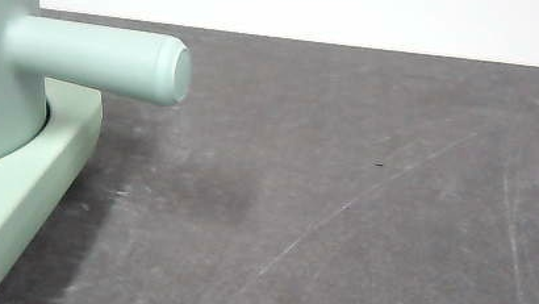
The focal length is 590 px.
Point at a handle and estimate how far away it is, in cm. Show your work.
Position in the image: (97, 55)
Edges: (6, 31), (191, 77)
Size in the image = sqrt((191 - 6)**2 + (77 - 31)**2) = 191 px
Physical size ~ 8.7 cm
Depth = focal length * physical size / size in the image = 590 * 8.7 / 191 = 26.9 cm
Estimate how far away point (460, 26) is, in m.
0.69
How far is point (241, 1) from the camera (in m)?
0.69
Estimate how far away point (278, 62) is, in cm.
63.4
